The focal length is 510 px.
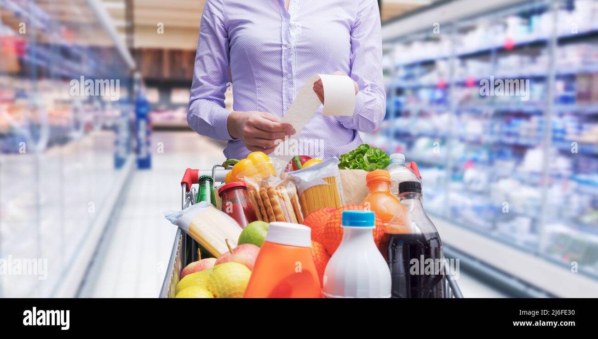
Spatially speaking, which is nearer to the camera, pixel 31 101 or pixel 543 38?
pixel 31 101

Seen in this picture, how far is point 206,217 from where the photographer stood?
112 cm

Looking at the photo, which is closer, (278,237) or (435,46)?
(278,237)

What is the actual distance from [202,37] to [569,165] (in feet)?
11.8

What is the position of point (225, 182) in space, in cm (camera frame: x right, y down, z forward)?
(-21, 4, 141)

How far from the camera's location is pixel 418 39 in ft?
22.7

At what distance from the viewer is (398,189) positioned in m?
1.12

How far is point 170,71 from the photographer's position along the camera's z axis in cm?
2012

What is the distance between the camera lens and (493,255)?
4805 millimetres

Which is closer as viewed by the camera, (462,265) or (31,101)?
(31,101)

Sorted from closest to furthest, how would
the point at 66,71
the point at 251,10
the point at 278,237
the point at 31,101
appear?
the point at 278,237 → the point at 251,10 → the point at 31,101 → the point at 66,71

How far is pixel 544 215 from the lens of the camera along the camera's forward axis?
438 centimetres

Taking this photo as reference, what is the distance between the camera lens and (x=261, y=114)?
4.36ft

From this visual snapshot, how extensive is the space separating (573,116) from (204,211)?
3.94 metres

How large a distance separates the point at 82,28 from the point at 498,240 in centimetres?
472

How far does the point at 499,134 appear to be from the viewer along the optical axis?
16.8ft

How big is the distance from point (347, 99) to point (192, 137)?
22921mm

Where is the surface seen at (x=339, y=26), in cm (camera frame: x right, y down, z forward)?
(13, -47, 167)

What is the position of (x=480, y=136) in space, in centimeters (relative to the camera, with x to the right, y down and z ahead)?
(194, -35, 539)

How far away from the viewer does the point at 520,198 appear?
4781 mm

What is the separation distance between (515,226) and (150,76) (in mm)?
17997

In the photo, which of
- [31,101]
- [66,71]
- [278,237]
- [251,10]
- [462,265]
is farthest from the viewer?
[462,265]

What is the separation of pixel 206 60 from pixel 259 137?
0.50 meters
